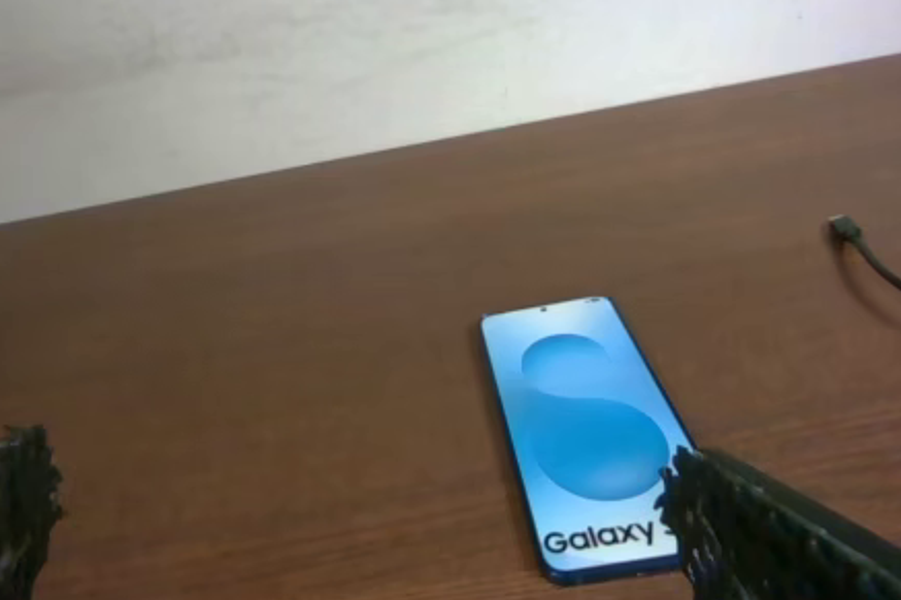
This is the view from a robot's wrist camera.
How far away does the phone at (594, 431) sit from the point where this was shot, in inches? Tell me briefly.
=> The phone at (594, 431) sits 11.7 inches from the camera.
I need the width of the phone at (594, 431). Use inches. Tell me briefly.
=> The physical width of the phone at (594, 431) comes out to 2.9 inches.
